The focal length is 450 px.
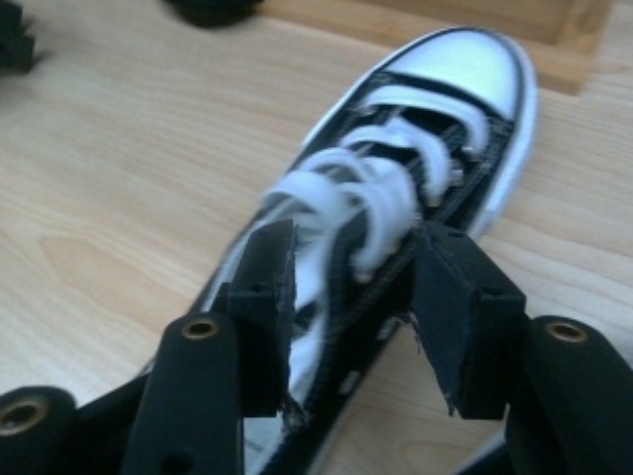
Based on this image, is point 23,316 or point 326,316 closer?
point 326,316

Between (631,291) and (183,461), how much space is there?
201 millimetres

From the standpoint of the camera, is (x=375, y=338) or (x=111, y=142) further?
(x=111, y=142)

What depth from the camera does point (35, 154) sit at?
0.260 m

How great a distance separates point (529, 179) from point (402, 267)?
11.0cm

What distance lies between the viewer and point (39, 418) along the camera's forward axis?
5.4 centimetres

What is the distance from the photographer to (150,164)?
24.6cm

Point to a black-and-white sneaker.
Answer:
[408,166]

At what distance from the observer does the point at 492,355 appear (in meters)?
0.075

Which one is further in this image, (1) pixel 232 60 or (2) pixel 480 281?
(1) pixel 232 60

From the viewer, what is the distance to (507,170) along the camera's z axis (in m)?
0.180

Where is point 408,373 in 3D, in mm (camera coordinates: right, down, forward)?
(37, 56, 181)

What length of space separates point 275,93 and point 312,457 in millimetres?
196

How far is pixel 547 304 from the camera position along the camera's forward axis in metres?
0.188

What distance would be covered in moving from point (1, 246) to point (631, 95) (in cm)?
33.9

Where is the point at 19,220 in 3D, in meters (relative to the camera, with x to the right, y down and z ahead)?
(-0.162, -0.009, 0.239)

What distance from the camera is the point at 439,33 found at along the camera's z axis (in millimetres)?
207

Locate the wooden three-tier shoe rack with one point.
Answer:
(451, 19)

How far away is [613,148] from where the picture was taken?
21.8cm
